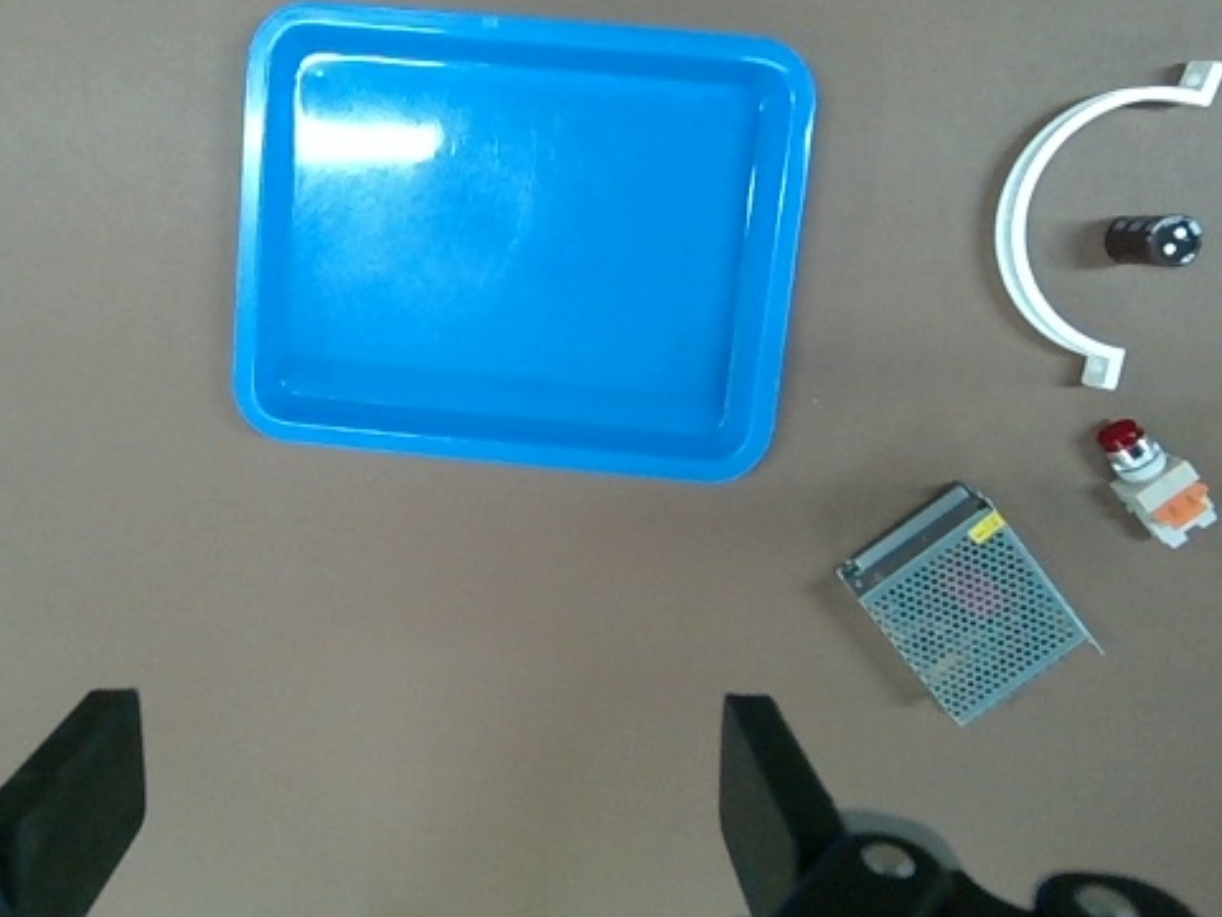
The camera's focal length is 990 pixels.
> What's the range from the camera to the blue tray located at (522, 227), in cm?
61.6 centimeters.
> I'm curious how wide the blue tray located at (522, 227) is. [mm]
334 millimeters.
